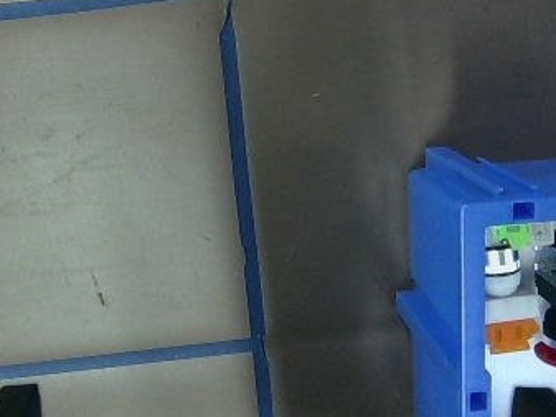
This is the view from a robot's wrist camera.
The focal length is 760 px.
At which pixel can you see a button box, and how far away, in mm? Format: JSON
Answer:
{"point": [446, 305], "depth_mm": 406}
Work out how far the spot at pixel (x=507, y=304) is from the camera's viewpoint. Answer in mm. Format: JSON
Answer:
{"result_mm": 460}
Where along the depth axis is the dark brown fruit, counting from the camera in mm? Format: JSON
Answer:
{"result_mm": null}
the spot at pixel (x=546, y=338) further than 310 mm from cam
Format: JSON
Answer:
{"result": true}
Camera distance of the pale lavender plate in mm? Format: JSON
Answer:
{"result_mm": null}
